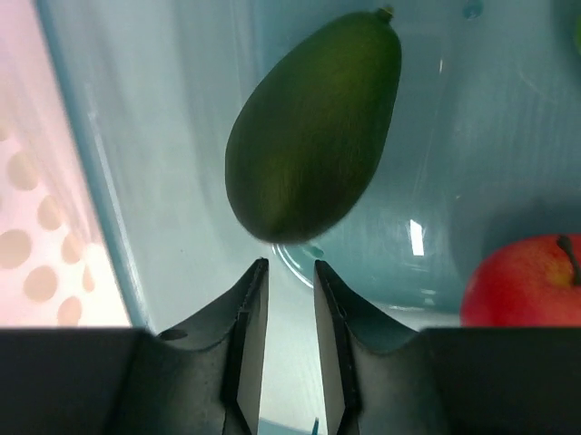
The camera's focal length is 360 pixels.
The side of the gripper that the red apple at (x=527, y=285) is on is the right.
Counting only the direction the gripper points, the food at (x=310, y=133) is ahead of the jaw tips by 2 cm.
The red apple at (x=527, y=285) appears at a camera distance of 13 cm.
